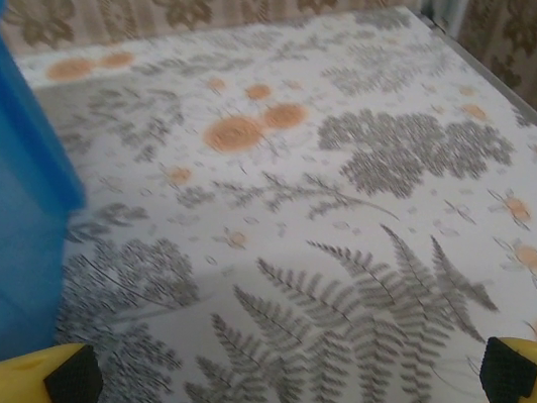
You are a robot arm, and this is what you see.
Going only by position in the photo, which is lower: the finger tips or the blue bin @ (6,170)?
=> the finger tips
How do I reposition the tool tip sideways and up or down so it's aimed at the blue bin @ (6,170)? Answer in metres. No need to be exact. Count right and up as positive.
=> [-0.12, +0.02]
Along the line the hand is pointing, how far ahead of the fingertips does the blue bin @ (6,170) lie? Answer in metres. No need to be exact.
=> 0.09
